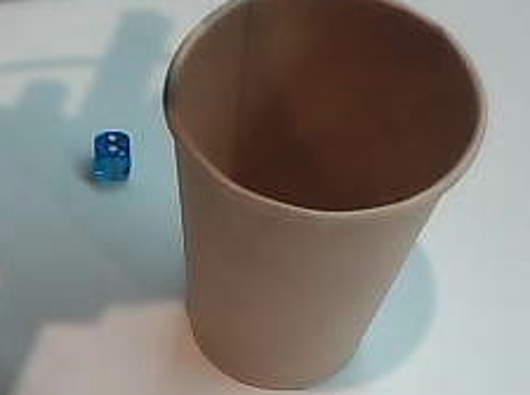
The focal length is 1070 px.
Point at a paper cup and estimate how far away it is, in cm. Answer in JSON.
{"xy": [323, 106], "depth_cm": 29.4}
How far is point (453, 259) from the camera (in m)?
0.34
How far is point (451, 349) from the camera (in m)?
0.32
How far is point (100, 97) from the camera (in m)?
0.38
